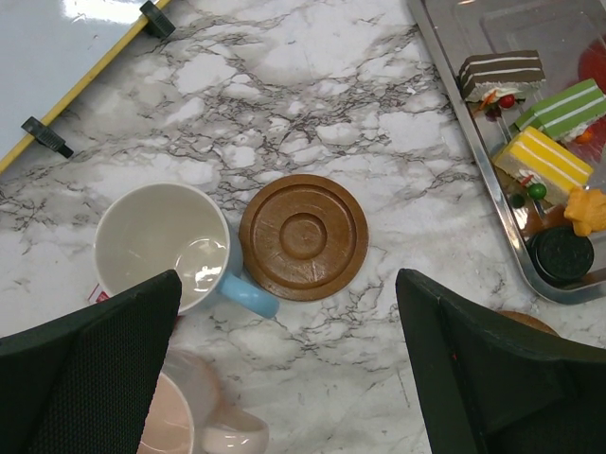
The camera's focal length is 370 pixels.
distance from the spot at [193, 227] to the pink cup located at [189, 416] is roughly 0.142 m
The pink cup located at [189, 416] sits 0.212 m from the camera.
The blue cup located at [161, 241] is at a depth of 0.287 m.
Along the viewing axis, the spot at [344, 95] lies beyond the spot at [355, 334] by 0.047 m.
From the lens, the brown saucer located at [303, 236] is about 0.318 m away.
